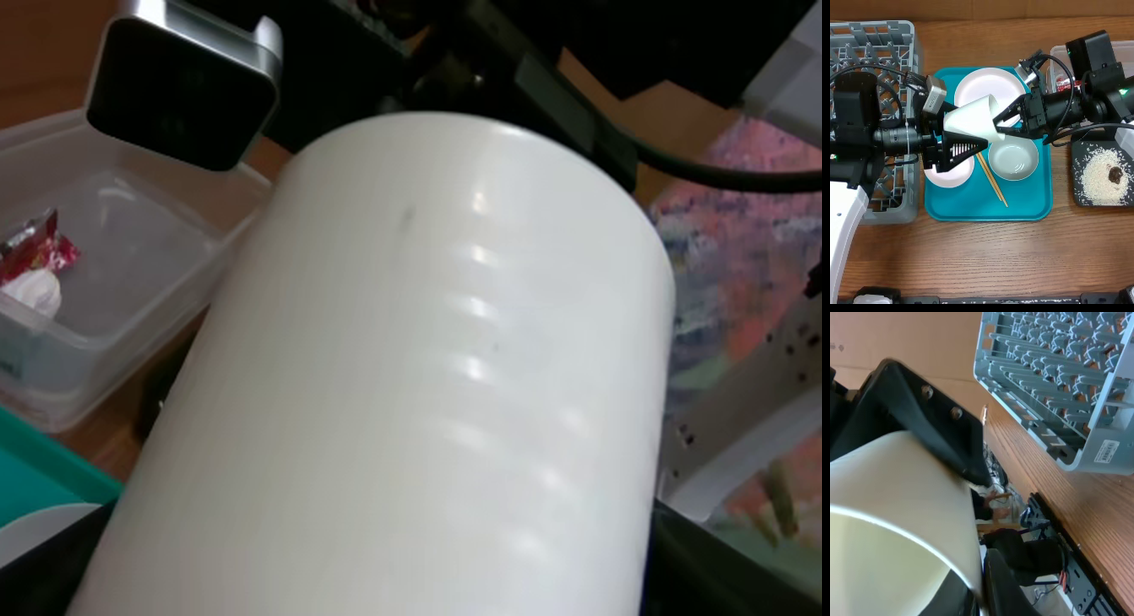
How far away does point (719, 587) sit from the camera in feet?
0.208

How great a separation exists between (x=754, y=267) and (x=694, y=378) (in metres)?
0.227

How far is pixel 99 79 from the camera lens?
0.136m

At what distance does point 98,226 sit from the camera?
54.7cm

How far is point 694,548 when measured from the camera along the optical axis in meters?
0.071

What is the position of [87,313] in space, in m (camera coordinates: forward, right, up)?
(0.469, -0.279, -0.005)

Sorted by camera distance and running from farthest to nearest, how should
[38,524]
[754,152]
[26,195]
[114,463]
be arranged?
1. [754,152]
2. [26,195]
3. [114,463]
4. [38,524]

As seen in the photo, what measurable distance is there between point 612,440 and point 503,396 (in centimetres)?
1.7

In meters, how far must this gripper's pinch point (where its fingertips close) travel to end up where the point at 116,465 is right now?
0.376

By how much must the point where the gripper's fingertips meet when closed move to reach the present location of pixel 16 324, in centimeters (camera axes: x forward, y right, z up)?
(23.7, -23.9, 2.4)

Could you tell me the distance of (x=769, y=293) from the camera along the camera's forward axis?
3.116ft

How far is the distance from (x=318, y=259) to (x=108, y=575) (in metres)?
0.043

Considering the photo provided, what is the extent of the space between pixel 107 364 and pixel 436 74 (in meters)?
0.336

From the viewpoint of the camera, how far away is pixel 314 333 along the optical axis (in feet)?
0.215

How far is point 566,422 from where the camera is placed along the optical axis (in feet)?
0.213

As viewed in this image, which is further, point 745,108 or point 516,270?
point 745,108

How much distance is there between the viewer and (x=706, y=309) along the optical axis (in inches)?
38.68

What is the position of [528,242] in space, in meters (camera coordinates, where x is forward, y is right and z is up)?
(0.073, 0.015, 0.009)

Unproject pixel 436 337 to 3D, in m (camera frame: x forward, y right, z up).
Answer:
(0.064, 0.003, -0.003)

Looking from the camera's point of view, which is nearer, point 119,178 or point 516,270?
point 516,270

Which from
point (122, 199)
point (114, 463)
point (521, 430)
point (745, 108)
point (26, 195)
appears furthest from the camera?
point (122, 199)

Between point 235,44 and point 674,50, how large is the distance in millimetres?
143

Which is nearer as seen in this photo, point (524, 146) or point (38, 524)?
point (524, 146)

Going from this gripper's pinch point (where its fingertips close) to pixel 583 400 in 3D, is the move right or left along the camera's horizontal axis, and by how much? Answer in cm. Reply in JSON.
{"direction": "right", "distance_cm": 2.5}

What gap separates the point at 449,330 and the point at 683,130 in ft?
3.109

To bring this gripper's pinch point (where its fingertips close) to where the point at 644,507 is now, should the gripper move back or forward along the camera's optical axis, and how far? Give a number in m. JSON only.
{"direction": "back", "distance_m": 0.020}

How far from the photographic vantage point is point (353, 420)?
0.060m
